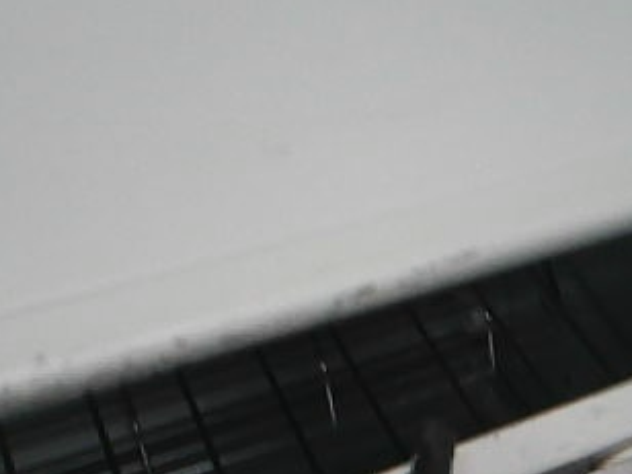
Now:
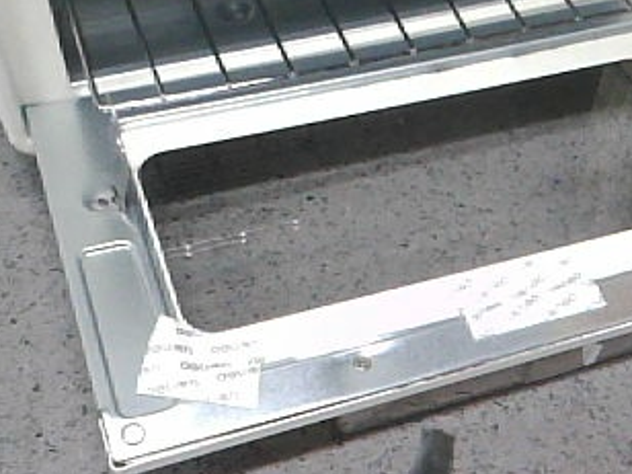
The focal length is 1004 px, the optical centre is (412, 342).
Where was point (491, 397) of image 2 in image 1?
out of view
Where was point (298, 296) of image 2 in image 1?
out of view
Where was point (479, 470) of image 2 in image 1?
out of view
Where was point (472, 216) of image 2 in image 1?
out of view
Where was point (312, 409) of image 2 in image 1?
out of view
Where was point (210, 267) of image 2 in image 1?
out of view
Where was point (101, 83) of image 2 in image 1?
out of view
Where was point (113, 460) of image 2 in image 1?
out of view
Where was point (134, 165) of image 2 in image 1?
out of view
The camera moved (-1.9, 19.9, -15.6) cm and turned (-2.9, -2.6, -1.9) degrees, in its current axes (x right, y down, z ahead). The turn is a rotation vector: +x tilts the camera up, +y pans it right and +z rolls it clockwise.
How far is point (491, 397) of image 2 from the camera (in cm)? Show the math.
Same point in image 1: out of view, so can't triangulate
Depth ≈ 36.6 cm
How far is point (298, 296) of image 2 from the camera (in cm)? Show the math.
Same point in image 1: out of view, so can't triangulate
Depth ≈ 38.9 cm
